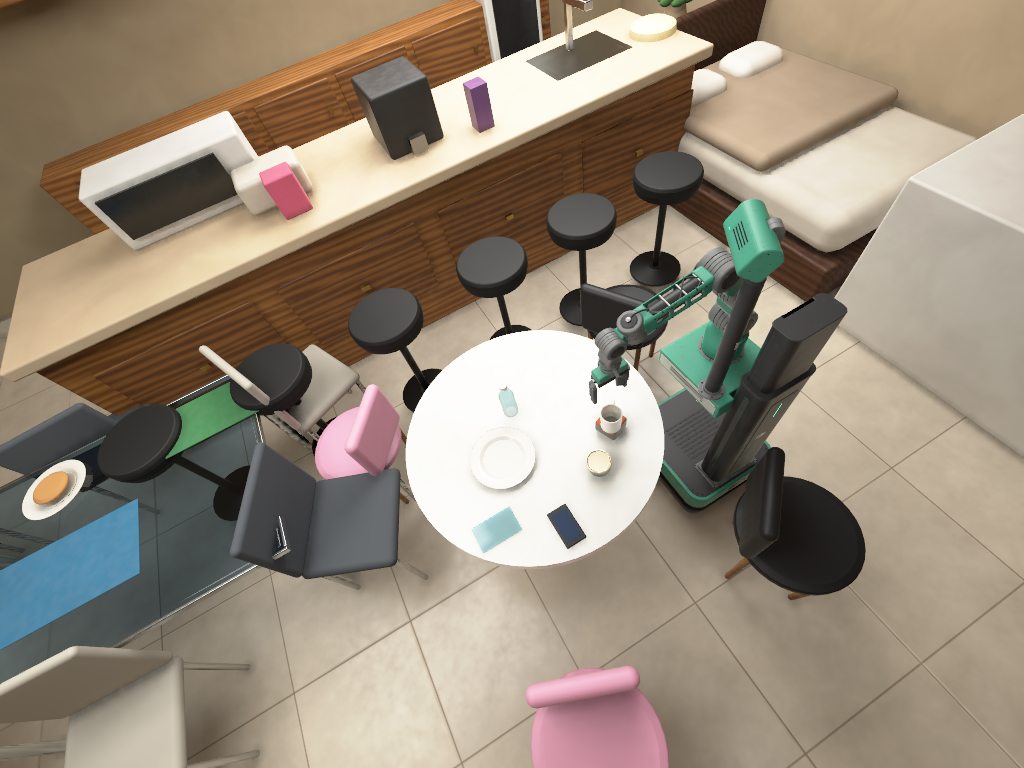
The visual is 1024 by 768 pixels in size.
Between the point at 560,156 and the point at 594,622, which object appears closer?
the point at 594,622

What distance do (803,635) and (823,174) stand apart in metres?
2.46

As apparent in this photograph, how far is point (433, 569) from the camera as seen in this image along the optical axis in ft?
7.51

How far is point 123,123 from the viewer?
11.158ft

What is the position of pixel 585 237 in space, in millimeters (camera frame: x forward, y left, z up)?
(2322, -381, 760)

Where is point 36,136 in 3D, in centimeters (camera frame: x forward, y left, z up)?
(322.9, 342.9, 178.5)

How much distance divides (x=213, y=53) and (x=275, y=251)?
7.822ft

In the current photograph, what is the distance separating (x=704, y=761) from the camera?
5.683ft

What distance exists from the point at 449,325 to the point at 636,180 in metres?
1.51

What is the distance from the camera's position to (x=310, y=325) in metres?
2.72

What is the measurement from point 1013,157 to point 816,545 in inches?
75.21

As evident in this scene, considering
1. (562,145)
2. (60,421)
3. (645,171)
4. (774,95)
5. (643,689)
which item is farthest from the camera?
(774,95)

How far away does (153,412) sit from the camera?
213.0cm

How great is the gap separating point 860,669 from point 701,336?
1.50 metres

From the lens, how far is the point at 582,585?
2137mm

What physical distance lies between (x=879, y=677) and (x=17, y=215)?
239.82 inches

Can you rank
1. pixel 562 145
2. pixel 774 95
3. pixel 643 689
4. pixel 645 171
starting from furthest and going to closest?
pixel 774 95 > pixel 562 145 > pixel 645 171 > pixel 643 689

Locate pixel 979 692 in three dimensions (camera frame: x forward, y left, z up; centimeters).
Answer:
(171.2, -178.8, -118.0)

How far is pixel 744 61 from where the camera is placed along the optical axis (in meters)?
3.12

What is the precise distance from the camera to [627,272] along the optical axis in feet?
10.46

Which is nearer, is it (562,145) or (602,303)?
(602,303)

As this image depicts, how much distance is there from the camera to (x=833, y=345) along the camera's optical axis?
2.61m

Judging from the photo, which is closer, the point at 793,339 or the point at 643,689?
the point at 793,339
